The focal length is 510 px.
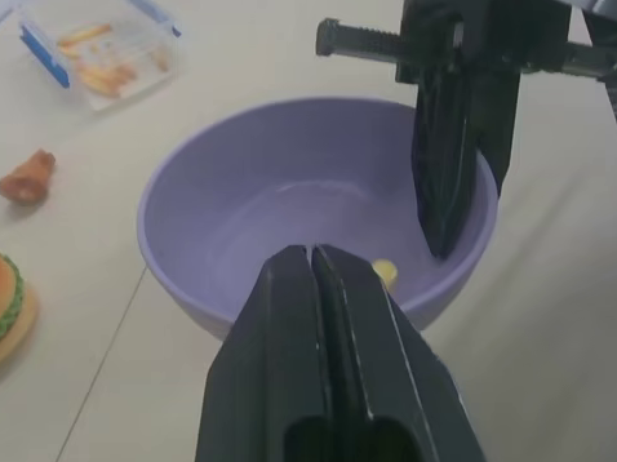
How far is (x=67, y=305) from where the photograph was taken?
13.68 inches

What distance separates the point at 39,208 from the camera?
0.412m

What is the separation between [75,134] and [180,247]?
34.1 cm

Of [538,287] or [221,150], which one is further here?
[538,287]

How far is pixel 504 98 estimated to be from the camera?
188 millimetres

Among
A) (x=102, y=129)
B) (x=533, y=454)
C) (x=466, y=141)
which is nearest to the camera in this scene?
(x=466, y=141)

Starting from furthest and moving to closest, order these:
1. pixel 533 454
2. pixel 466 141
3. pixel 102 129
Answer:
pixel 102 129 > pixel 533 454 > pixel 466 141

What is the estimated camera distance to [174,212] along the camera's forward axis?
201 millimetres

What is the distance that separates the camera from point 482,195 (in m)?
0.176

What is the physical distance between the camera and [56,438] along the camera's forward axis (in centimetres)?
29.0

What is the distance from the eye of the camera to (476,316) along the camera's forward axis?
32.7 cm

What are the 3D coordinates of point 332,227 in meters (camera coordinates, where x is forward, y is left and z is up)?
(0.219, -0.010, 0.002)

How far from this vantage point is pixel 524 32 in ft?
0.570

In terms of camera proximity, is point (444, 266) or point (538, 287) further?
point (538, 287)

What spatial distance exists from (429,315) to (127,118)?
41.8 cm

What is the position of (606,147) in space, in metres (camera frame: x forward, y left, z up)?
(0.427, -0.241, 0.068)

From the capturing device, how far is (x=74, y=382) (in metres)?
0.312

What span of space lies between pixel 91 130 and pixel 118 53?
4.30 inches

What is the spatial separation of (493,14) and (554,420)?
225mm

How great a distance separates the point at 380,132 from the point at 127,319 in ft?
0.715

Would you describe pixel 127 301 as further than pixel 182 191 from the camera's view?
Yes

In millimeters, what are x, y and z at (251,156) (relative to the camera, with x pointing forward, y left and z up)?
(232, 26, 34)

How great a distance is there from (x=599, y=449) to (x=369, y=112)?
0.216 m
